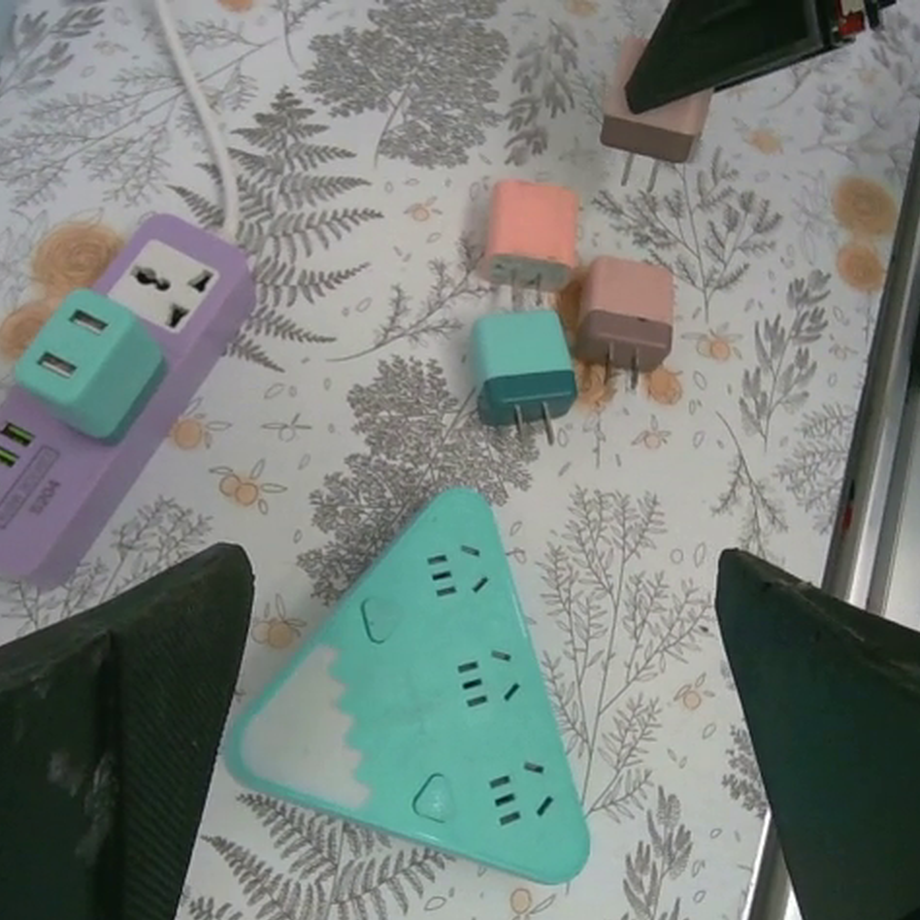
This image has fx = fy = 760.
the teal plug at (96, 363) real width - 4.4 cm
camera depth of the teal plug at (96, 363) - 25.3 cm
